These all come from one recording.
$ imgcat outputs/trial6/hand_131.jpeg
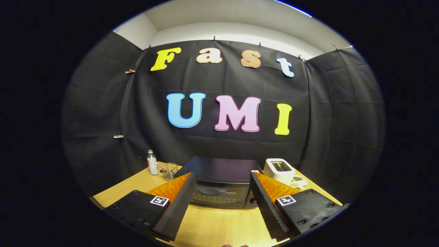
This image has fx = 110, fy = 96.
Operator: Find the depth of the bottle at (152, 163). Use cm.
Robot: approximately 52.7 cm
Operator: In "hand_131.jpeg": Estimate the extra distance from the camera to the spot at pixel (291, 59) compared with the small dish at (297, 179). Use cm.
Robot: approximately 36.3 cm
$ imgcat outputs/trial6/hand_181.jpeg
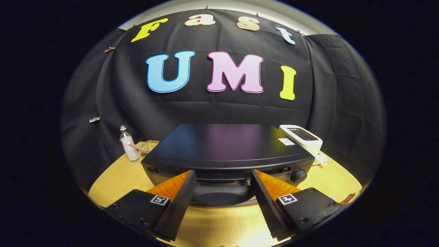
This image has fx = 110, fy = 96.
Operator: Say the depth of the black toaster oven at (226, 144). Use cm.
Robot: approximately 21.2 cm
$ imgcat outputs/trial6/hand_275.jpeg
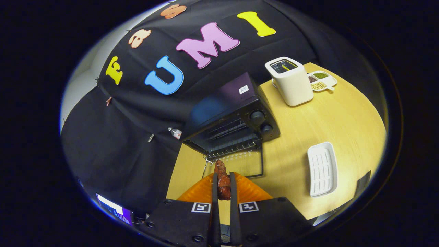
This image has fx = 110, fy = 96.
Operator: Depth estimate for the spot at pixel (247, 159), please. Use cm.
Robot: approximately 37.7 cm
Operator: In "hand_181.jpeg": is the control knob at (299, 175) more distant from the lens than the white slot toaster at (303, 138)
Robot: no
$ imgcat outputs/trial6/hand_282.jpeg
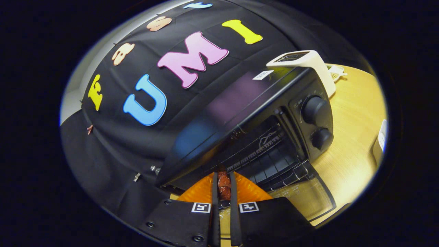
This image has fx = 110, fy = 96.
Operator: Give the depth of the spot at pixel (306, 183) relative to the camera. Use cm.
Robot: approximately 13.7 cm
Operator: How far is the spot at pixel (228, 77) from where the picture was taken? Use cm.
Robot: approximately 56.6 cm
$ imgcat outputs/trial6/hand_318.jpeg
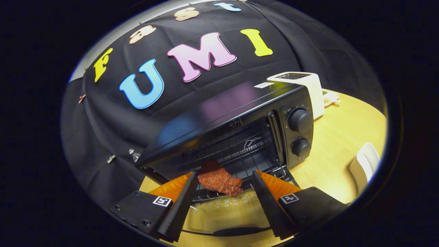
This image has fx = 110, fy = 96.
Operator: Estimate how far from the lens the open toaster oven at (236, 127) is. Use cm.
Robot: approximately 12.4 cm
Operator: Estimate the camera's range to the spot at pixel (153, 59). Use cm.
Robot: approximately 46.1 cm
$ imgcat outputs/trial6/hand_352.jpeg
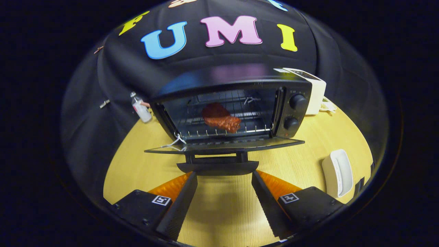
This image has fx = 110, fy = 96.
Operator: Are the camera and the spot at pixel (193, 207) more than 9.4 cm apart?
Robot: yes
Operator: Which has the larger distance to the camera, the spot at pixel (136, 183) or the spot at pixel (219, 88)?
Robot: the spot at pixel (136, 183)
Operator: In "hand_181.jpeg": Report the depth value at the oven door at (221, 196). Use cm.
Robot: approximately 11.6 cm
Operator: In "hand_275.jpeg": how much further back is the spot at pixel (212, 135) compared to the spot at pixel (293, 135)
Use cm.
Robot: approximately 20.5 cm
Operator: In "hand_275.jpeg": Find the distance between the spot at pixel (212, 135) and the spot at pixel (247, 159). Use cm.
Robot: approximately 21.5 cm
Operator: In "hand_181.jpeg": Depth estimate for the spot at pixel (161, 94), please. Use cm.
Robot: approximately 56.8 cm
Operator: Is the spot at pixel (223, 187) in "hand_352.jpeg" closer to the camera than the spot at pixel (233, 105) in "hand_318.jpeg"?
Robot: no
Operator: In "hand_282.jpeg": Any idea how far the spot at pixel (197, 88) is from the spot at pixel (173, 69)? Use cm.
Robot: approximately 20.4 cm
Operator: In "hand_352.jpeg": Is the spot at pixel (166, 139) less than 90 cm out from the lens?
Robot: yes
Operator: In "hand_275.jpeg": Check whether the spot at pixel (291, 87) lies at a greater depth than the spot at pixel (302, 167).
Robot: yes
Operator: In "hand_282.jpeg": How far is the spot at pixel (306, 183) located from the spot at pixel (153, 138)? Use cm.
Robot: approximately 81.3 cm
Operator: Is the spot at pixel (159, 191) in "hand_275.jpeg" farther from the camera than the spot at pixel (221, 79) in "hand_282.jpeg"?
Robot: yes
